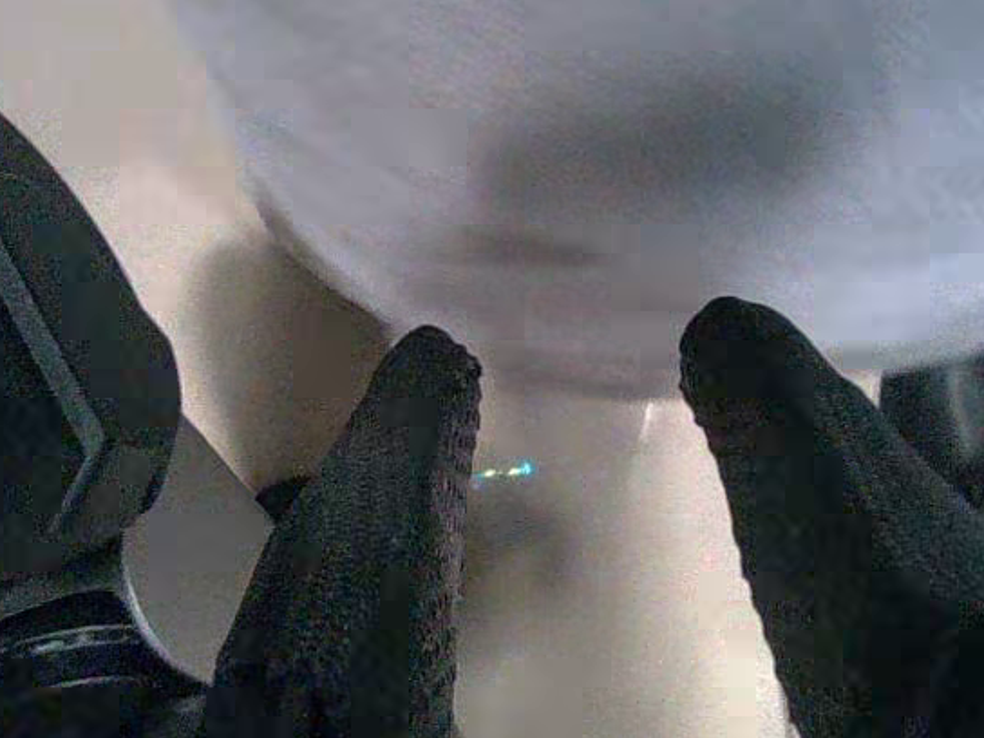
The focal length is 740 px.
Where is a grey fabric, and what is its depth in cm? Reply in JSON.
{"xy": [908, 635], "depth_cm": 5.7}
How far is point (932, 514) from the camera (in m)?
0.063
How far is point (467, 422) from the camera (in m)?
0.090
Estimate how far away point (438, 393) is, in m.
0.081
